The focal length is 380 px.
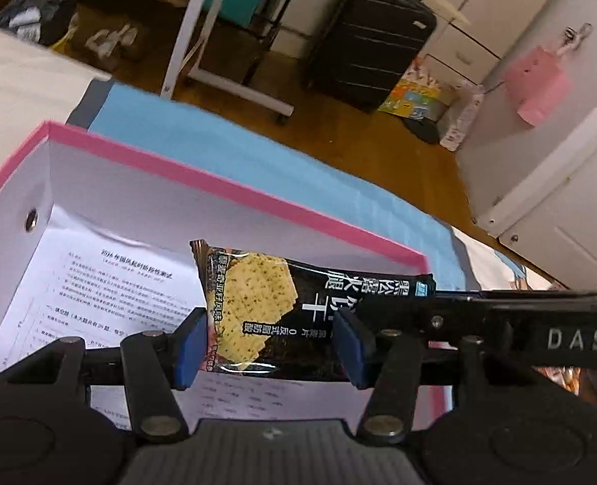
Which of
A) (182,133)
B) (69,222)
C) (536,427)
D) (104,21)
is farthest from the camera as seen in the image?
(104,21)

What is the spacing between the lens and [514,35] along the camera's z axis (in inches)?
52.88

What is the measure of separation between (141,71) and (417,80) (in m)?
1.127

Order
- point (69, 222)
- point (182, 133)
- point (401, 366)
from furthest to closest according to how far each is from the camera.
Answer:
point (182, 133) → point (69, 222) → point (401, 366)

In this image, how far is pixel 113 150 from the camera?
0.204 meters

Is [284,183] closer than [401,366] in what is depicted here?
No

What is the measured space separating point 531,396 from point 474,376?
0.016 metres

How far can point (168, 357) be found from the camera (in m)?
0.100

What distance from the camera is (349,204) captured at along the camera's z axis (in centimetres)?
43.5

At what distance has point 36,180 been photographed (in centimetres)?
19.7

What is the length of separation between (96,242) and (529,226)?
156.9 cm

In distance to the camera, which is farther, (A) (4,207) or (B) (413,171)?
(B) (413,171)

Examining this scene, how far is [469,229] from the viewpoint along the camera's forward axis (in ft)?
4.658

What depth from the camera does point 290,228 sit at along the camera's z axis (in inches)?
9.78

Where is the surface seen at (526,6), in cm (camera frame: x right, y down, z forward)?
(104.5, -102.2, 121.3)

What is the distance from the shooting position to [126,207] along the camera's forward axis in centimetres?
24.1

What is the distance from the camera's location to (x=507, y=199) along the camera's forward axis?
4.317 feet

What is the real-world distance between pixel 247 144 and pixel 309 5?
48.08 inches

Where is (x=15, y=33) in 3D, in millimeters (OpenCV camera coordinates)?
(-590, -438, 537)

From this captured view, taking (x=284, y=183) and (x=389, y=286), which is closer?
(x=389, y=286)

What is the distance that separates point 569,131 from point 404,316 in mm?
1363

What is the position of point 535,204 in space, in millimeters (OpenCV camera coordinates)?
(946, -141, 1292)

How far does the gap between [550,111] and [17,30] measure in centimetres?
167.2
